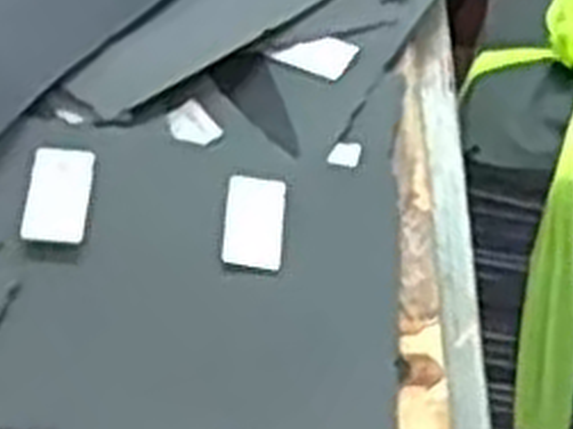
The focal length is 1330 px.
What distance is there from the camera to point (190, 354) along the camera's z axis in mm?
460

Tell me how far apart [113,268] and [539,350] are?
756mm

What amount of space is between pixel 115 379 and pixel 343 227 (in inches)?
4.00

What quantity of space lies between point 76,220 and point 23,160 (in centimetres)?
3.2

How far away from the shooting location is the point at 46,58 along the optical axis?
52.5 centimetres

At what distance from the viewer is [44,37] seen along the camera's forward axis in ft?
1.76

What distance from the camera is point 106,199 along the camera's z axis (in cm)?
48.7

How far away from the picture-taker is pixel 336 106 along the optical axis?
1.754ft

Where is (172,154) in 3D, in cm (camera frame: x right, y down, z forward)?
(-4.1, -2.2, 50.7)

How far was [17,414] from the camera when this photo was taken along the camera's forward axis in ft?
1.48

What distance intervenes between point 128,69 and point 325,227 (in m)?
0.10

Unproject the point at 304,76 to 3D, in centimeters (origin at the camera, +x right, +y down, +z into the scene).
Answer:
(0.8, -5.6, 54.5)

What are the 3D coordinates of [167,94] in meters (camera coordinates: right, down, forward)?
(-0.045, -0.046, 0.531)

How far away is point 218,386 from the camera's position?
455mm

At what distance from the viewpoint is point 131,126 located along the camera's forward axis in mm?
510

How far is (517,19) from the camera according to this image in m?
1.10
